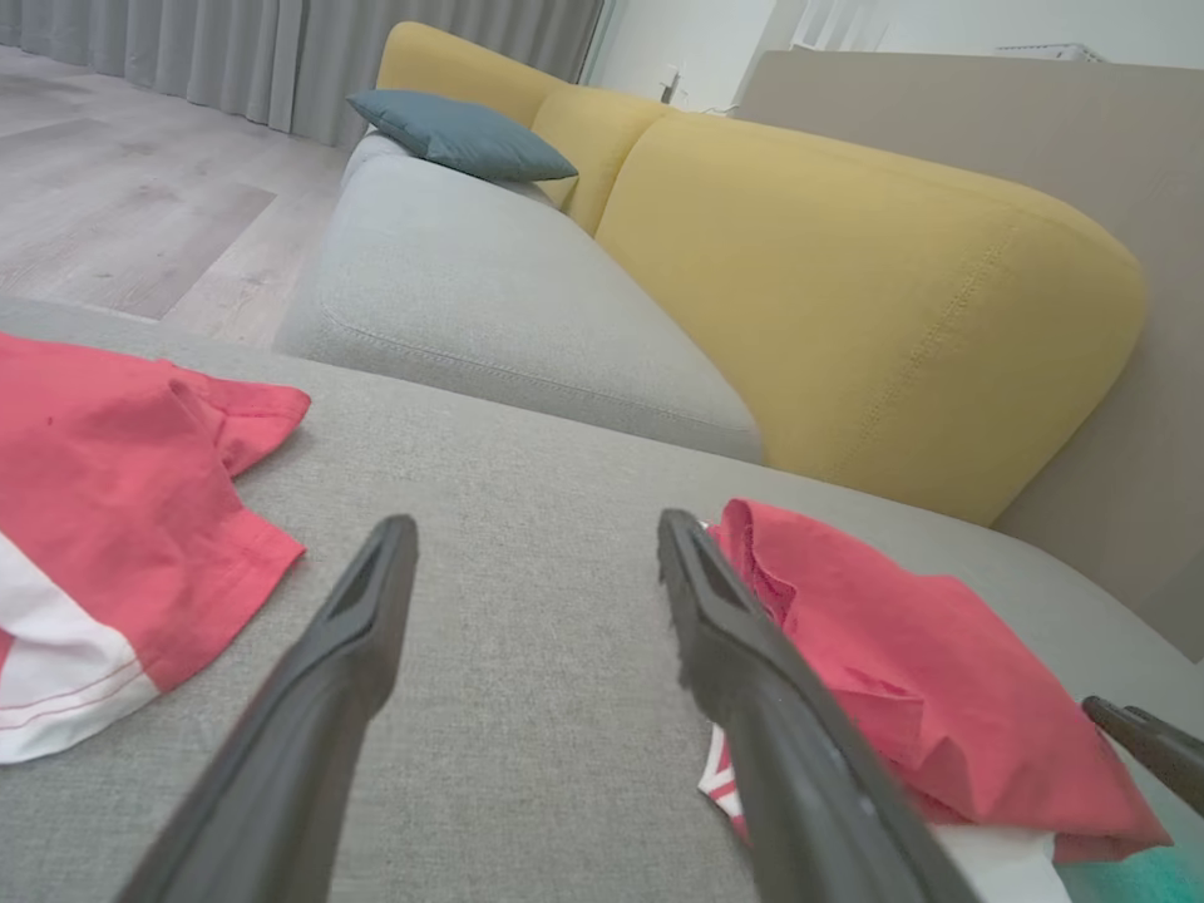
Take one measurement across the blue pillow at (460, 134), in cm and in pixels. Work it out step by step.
Physical span ~ 65.1 cm
Edge pixels: (349, 97), (576, 173)
Span in the image = sqrt((576 - 349)**2 + (173 - 97)**2) = 239 px
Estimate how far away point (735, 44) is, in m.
1.738
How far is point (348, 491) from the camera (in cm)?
28.9
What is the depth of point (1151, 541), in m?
0.651
